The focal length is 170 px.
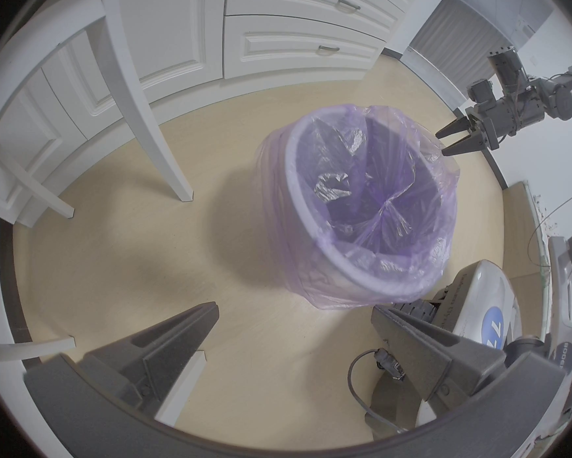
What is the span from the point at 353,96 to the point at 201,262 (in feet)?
2.87

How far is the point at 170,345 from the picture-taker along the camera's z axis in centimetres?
5.2

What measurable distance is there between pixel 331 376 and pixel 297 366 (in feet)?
0.29

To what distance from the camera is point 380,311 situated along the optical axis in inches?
3.06

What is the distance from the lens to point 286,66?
17.03 inches

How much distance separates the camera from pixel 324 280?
14.5 cm

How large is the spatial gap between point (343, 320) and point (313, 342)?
82 mm

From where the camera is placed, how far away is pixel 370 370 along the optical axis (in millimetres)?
313

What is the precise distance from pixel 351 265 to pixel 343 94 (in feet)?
2.66

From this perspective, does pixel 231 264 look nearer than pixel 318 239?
No

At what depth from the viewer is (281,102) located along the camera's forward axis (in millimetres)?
496

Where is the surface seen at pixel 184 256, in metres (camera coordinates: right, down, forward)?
(-0.205, 0.055, 0.315)

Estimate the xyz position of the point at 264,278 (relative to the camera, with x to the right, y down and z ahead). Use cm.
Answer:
(-4.5, 9.9, 33.5)

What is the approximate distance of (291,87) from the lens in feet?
1.75

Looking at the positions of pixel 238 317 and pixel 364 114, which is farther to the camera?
pixel 238 317

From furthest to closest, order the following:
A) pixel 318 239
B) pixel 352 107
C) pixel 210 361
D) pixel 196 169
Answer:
pixel 196 169, pixel 210 361, pixel 352 107, pixel 318 239

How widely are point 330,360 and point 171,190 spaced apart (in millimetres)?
518

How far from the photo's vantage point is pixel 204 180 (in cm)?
36.7

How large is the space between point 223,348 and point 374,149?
0.43 meters

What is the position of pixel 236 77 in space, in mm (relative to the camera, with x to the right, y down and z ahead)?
(-153, -449, 391)

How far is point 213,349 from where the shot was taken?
0.28 meters

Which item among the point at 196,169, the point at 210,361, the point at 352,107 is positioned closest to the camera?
the point at 352,107

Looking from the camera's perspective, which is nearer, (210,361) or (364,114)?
(364,114)
